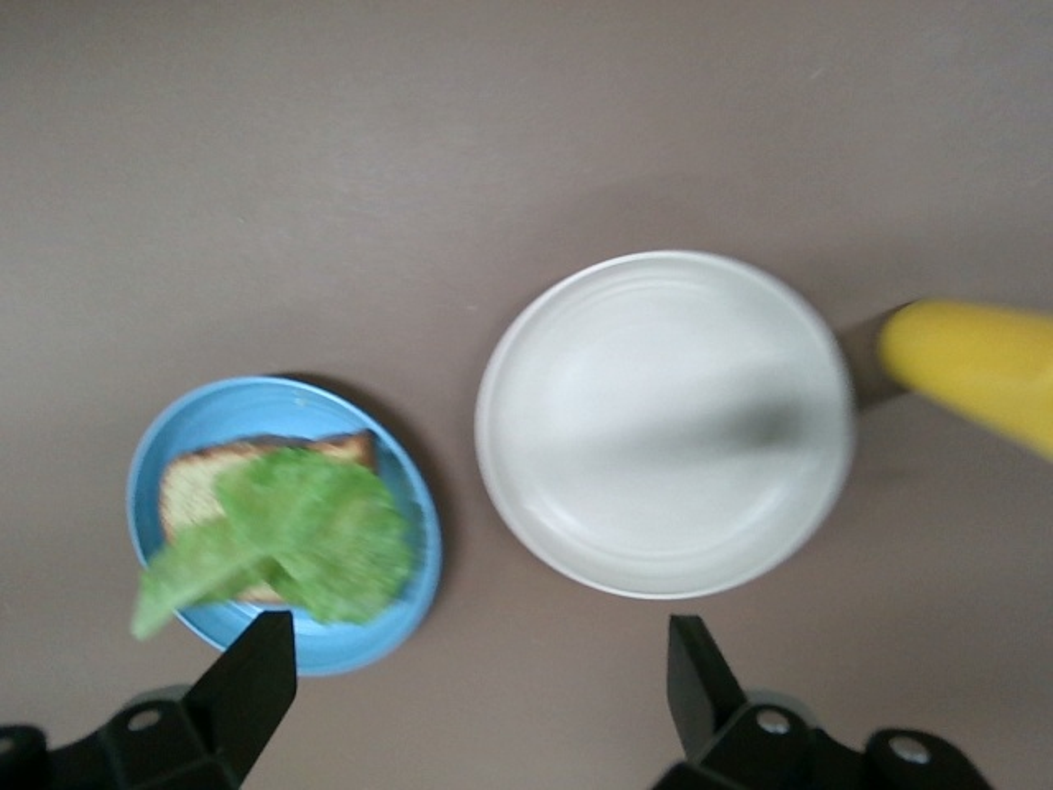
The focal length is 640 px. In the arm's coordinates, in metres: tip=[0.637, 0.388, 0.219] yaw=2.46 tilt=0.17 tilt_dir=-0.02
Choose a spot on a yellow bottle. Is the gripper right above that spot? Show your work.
Yellow bottle: at (978, 357)
Going straight down, the gripper lands at: (557, 420)
Gap right in the picture: about 0.177 m
Gap up in the picture: about 0.051 m
Picture right, in the arm's axes = (cos(yaw), sin(yaw)) = (cos(2.46), sin(2.46)) = (-0.777, 0.630)
Picture up, in the arm's axes = (-sin(yaw), cos(yaw)) = (-0.630, -0.777)
Move = gap right * picture right + gap up * picture up = 0.177 * (-0.777, 0.630) + 0.051 * (-0.630, -0.777) = (-0.170, 0.072) m
New position = tip + move = (0.637, 0.388) + (-0.170, 0.072) = (0.467, 0.460) m
Distance to move = sqrt((-0.170)^2 + 0.072^2) = 0.185 m
Lined up (within 0.02 m)? 0.185 >= 0.02, so no
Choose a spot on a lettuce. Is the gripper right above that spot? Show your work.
Lettuce: at (313, 525)
Going straight down, the gripper lands at: (557, 420)
Gap right in the picture: about -0.139 m
Gap up in the picture: about -0.057 m
Picture right, in the arm's axes = (cos(yaw), sin(yaw)) = (cos(2.46), sin(2.46)) = (-0.777, 0.630)
Picture up, in the arm's axes = (-sin(yaw), cos(yaw)) = (-0.630, -0.777)
Move = gap right * picture right + gap up * picture up = -0.139 * (-0.777, 0.630) + (-0.057) * (-0.630, -0.777) = (0.144, -0.043) m
New position = tip + move = (0.637, 0.388) + (0.144, -0.043) = (0.781, 0.345) m
Distance to move = sqrt(0.144^2 + (-0.043)^2) = 0.150 m
Lined up (within 0.02 m)? 0.150 >= 0.02, so no
